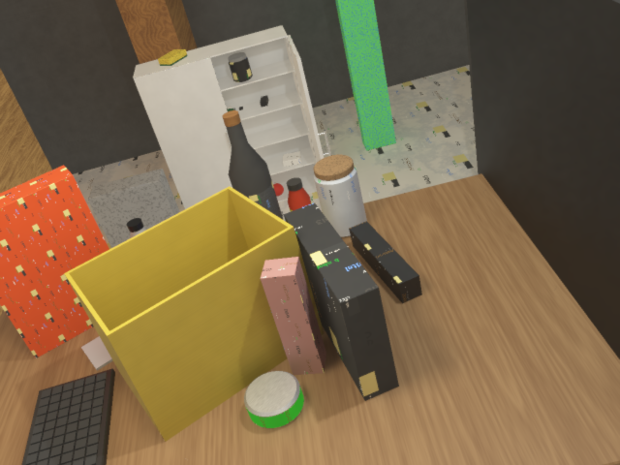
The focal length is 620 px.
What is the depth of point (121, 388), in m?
1.041
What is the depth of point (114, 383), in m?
1.056
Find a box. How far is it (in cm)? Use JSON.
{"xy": [294, 315], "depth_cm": 90.5}
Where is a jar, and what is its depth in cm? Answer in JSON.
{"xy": [339, 193], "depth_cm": 119.2}
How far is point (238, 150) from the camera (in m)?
1.141
